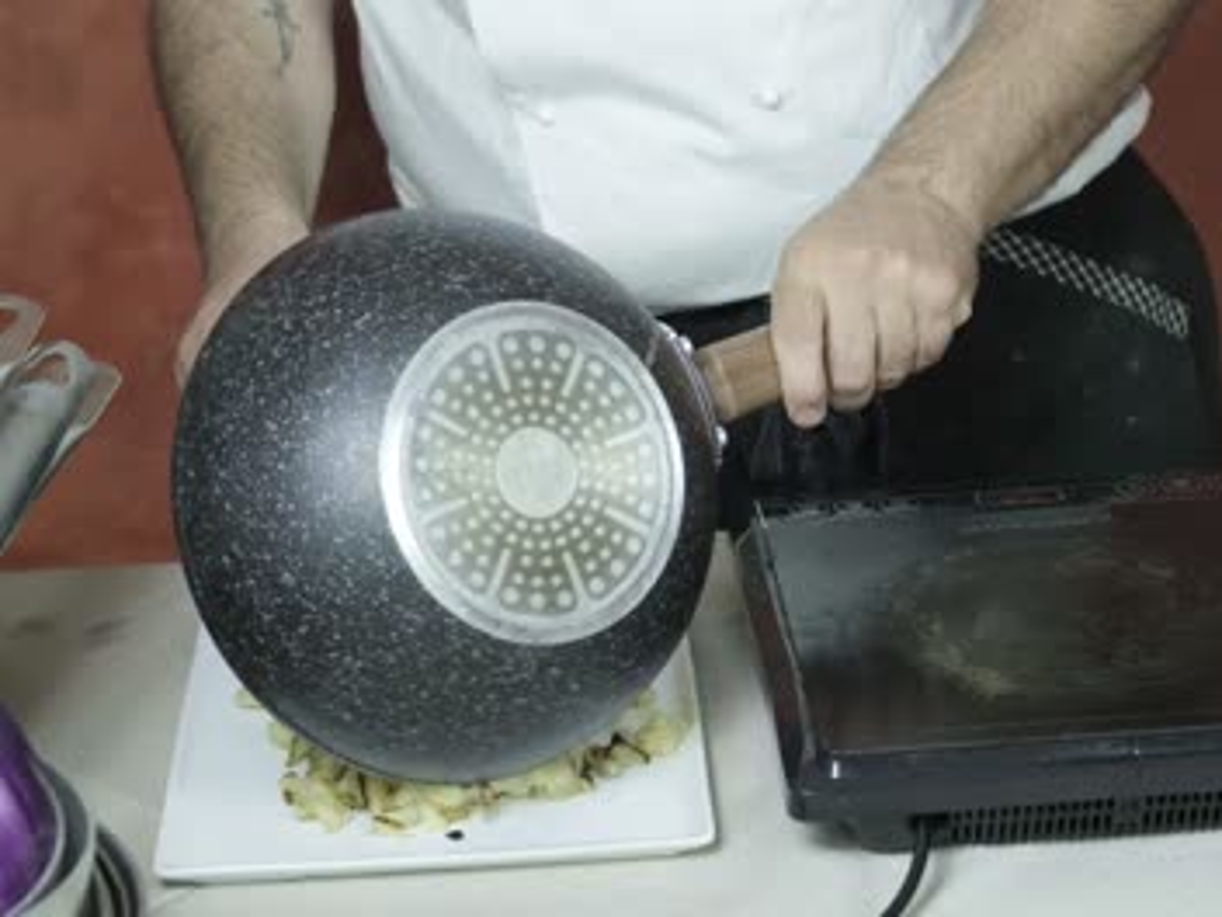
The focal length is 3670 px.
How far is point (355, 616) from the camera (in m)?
1.641
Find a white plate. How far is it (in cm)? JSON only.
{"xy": [515, 835], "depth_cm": 176.4}
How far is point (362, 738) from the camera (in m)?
1.683
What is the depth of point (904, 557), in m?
1.905
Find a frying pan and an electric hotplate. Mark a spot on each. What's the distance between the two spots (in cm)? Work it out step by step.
Frying pan: pixel (453, 491), depth ≈ 163.6 cm
Electric hotplate: pixel (1081, 665), depth ≈ 179.4 cm
Offset in the image plane ≈ 30.4 cm
Depth offset = 179.4 − 163.6 = 15.8 cm
Distance = √(offset in the image plane² + depth offset²) = √(30.4² + 15.8²) = 34.3 cm
